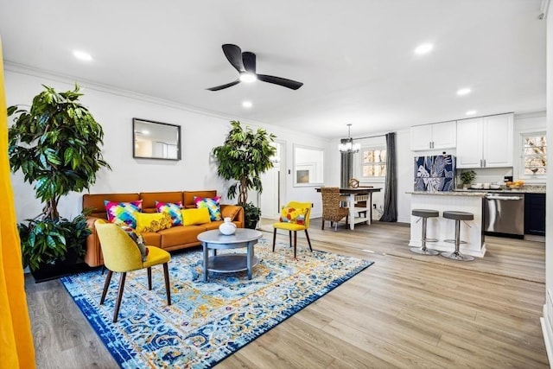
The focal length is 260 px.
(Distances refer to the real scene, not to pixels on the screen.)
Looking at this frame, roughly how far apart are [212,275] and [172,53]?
2653 millimetres

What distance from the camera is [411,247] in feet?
14.4

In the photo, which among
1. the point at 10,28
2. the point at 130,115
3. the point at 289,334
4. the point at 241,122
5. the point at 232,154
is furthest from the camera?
the point at 241,122

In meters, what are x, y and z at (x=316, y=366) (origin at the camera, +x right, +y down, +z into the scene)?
(0.25, 1.15, 1.63)

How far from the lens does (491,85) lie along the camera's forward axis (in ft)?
12.8

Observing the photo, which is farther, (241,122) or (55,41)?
(241,122)

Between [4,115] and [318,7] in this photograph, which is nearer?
[4,115]

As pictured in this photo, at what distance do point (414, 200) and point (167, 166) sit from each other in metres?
4.43

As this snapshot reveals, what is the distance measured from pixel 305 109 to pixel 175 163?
9.04 feet

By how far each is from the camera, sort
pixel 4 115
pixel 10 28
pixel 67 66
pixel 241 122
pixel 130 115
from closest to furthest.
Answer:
1. pixel 4 115
2. pixel 10 28
3. pixel 67 66
4. pixel 130 115
5. pixel 241 122

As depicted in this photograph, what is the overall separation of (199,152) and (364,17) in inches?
150

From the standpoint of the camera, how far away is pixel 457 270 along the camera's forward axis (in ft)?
10.9

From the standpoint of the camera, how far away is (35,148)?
288cm

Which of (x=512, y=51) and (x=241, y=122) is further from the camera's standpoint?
(x=241, y=122)

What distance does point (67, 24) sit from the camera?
8.03 feet

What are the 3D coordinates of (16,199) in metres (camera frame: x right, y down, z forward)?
(-3.25, 0.18, 3.26)

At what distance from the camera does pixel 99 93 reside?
12.9ft

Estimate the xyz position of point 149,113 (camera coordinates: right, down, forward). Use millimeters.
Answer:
(-2202, -1224, 4492)

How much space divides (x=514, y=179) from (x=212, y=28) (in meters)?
6.77

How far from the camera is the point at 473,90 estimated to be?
13.5 ft

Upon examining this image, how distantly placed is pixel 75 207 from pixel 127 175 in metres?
0.83

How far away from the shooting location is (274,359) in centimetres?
171

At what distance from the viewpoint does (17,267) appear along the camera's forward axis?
0.75 meters
